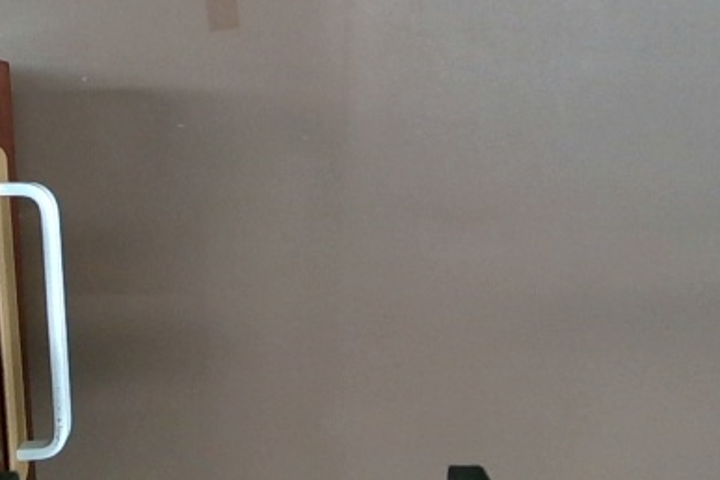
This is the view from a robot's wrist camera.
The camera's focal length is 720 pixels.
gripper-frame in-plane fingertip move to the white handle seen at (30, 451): 5 in left, then 5 in down
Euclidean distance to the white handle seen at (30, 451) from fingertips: 12 in
